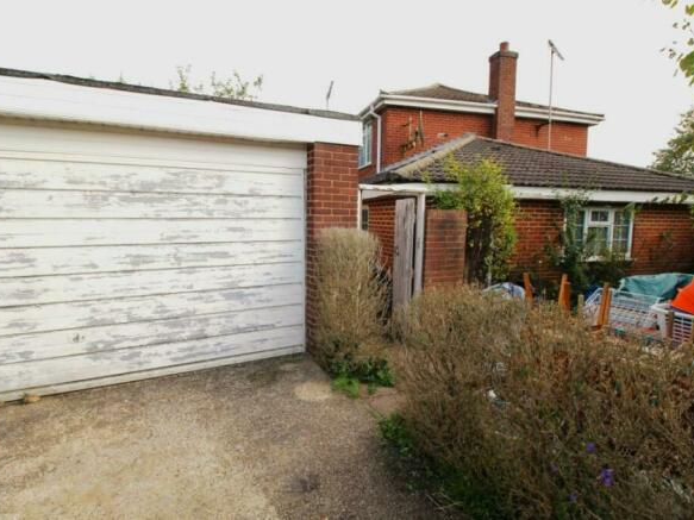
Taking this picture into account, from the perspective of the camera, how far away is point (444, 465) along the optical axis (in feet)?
8.07

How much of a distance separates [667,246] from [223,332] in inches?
435

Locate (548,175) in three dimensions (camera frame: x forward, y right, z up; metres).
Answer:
(8.86, 4.57, 1.92)

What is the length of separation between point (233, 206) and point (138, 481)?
2.70m

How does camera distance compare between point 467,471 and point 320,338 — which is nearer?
point 467,471

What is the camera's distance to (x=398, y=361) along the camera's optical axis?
2.80 meters

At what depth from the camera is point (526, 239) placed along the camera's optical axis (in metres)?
8.54

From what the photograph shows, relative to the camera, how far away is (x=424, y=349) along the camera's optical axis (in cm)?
255

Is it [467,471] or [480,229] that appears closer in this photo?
[467,471]

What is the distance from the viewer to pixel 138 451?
2.78m

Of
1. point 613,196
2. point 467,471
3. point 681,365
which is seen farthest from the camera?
point 613,196

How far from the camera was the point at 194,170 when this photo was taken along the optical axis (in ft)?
13.3

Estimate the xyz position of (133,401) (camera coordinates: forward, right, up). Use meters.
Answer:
(3.54, -1.98, -1.32)

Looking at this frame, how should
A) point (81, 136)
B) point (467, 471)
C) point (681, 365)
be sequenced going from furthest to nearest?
point (81, 136) > point (467, 471) > point (681, 365)

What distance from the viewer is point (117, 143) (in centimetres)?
370

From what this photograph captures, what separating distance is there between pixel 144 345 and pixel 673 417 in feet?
13.8

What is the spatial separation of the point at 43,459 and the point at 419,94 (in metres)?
15.7

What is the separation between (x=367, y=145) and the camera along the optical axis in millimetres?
16176

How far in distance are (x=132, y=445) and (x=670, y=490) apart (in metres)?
3.16

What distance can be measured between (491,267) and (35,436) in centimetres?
639

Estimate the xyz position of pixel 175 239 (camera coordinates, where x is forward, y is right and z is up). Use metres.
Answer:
(4.02, -1.80, 0.21)

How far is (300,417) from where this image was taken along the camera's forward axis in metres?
3.30

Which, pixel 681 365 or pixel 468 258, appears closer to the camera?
pixel 681 365
